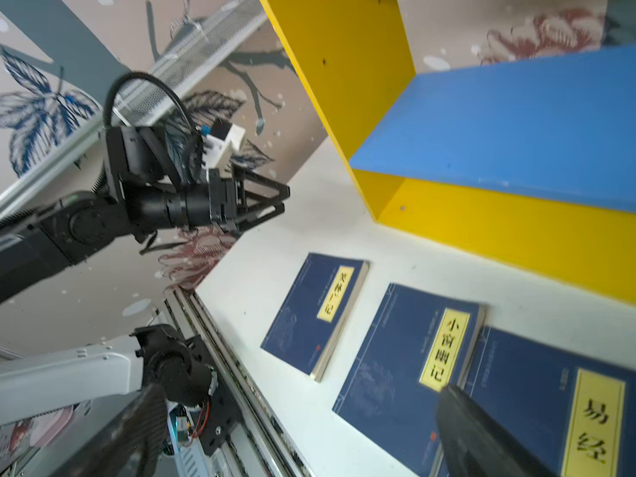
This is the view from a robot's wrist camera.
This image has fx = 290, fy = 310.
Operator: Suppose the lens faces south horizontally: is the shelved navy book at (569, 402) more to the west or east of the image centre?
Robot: west
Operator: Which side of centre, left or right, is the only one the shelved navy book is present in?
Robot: right
